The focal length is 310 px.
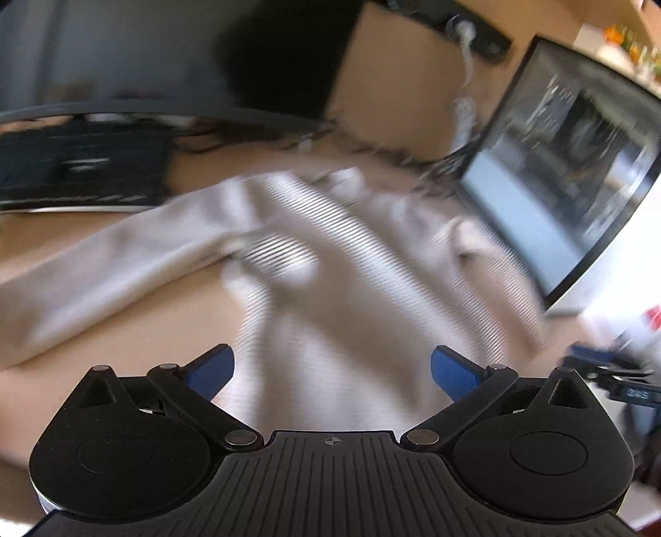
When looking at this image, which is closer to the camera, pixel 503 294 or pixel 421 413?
pixel 421 413

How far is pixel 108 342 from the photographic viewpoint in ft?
0.69

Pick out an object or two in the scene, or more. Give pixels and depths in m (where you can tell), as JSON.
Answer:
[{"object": "beige ribbed sweater", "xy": [351, 281]}, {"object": "wooden desk", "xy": [178, 314], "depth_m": 0.255}]

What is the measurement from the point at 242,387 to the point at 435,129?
24.90 inches

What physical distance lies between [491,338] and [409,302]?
13.1 cm

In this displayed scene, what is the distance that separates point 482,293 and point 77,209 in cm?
54.9

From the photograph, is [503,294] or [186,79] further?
[503,294]

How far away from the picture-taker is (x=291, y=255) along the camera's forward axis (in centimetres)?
32.3

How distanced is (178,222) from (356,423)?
0.26 m

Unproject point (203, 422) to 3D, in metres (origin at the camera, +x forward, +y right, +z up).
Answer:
(0.067, -0.031, -0.036)

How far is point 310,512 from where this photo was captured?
4.1 cm

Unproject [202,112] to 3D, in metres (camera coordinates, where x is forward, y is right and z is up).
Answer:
(0.296, -0.141, 0.184)

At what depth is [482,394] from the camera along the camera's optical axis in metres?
0.08

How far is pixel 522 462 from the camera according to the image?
0.05 m

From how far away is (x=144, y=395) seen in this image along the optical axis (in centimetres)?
8.2

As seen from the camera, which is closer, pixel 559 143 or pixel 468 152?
pixel 559 143

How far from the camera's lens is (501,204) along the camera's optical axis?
55.1cm

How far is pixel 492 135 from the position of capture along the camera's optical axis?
1.856 feet
